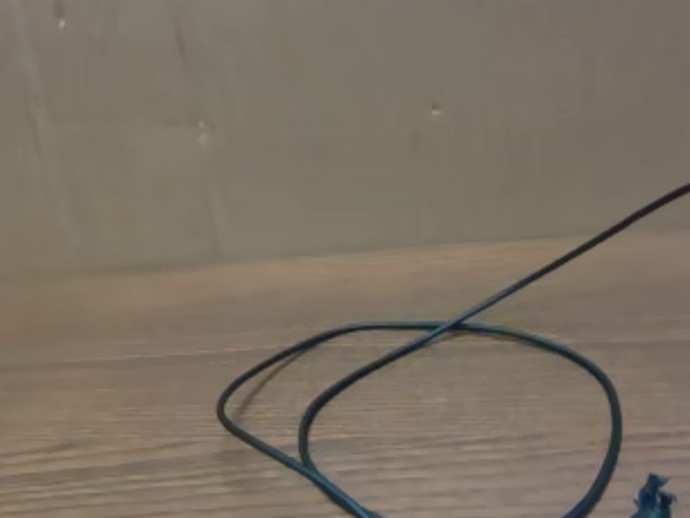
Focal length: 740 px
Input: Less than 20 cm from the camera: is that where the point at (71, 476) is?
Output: no
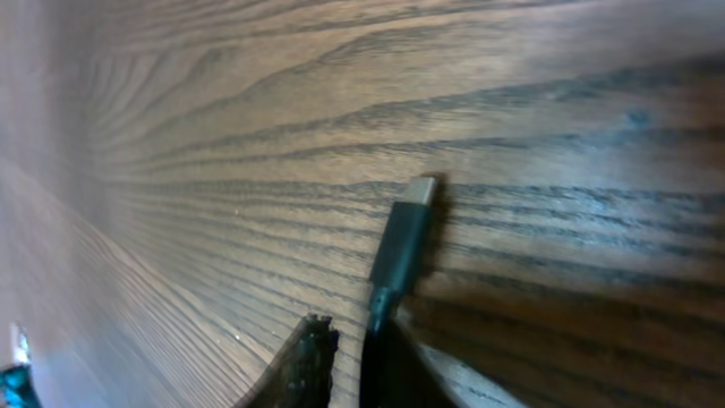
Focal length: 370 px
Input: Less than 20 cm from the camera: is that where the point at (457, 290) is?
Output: yes
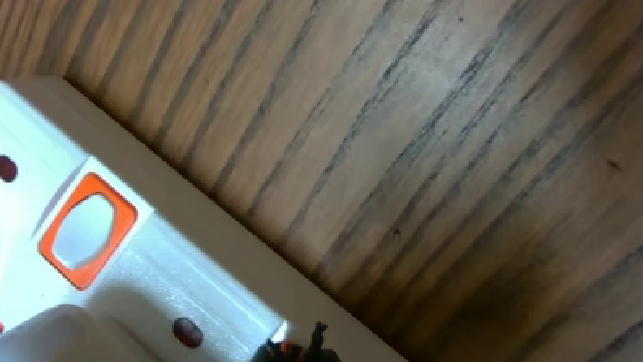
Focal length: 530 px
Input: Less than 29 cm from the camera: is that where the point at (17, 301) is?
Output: yes
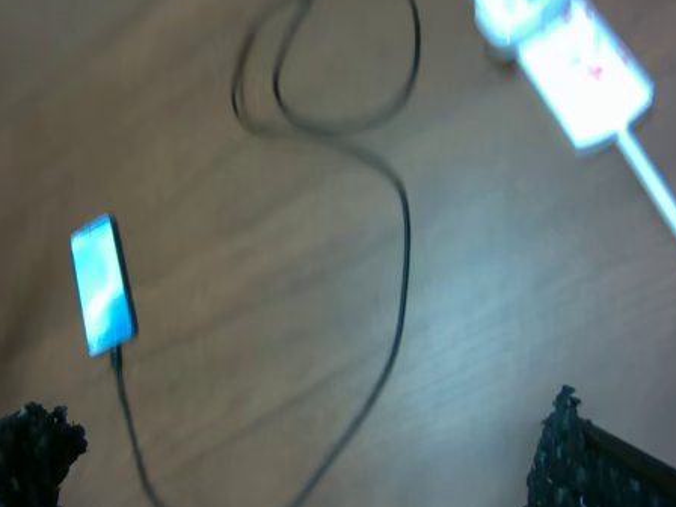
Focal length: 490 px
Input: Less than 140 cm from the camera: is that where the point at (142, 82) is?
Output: yes
